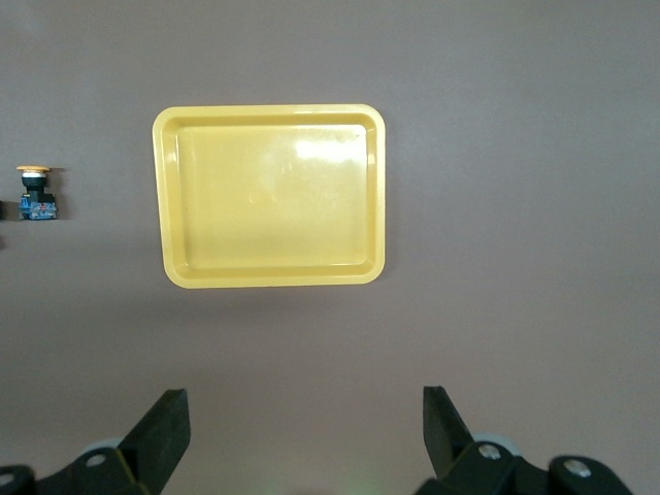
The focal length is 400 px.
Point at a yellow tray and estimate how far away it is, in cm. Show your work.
Location: (271, 191)
Opposite edges: (158, 198), (384, 194)
Size in the image = sqrt((384 - 158)**2 + (198 - 194)**2) = 226 px
Real size ~ 33.0 cm
Depth = focal length * real size / size in the image = 400 * 33.0 / 226 = 58.4 cm
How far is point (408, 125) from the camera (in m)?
0.596
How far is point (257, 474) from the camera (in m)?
0.688
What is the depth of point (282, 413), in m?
0.670
